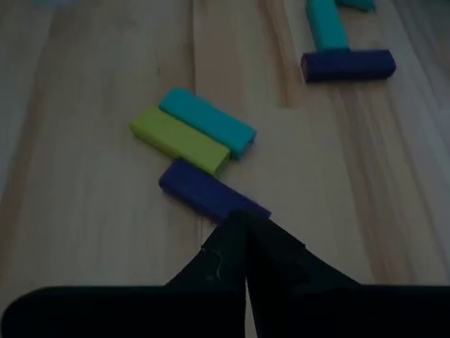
**Does going left move the gripper away from the lime block at (180,141)? Reply YES or NO.**
NO.

**Gripper needs clearance from the purple block at (211,193). Right or left?**
Right.

**Is the cyan block at (208,120) situated farther than 7 centimeters from the tips of the gripper's fingers, straight-line? Reply YES or NO.**
YES.

